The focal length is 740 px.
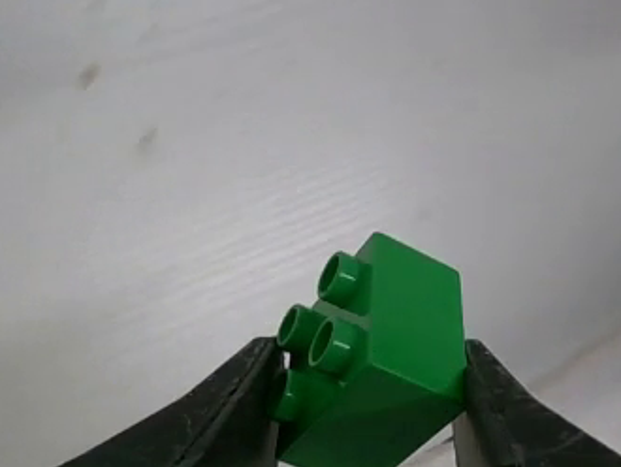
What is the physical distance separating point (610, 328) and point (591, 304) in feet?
0.081

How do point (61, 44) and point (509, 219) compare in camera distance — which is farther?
point (509, 219)

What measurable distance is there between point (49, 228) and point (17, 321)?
3.2 cm

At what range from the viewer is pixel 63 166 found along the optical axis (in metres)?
0.247

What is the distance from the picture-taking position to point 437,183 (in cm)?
31.6

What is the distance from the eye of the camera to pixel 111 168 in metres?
0.254

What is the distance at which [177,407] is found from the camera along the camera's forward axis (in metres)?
0.107

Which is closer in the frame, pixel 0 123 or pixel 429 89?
pixel 0 123

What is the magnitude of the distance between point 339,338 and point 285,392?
0.053 ft

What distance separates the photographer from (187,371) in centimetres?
28.2

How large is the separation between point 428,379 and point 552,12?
25.5 centimetres

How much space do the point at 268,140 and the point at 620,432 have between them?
11.16 inches

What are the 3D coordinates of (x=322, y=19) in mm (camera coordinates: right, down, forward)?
(5, -78, 276)

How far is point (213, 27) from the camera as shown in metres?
0.259

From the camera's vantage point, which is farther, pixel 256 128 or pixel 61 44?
pixel 256 128

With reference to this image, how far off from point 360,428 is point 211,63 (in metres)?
0.170

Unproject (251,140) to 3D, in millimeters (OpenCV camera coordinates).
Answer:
(-21, -33, 273)

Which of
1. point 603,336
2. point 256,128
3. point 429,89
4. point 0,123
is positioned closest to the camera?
point 0,123

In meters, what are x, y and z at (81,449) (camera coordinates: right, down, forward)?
(-0.081, 0.077, 0.269)

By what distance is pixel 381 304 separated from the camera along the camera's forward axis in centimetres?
12.9

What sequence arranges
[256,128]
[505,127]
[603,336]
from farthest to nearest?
1. [603,336]
2. [505,127]
3. [256,128]

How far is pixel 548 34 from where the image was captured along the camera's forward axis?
32.6cm

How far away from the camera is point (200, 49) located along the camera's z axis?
0.258 m
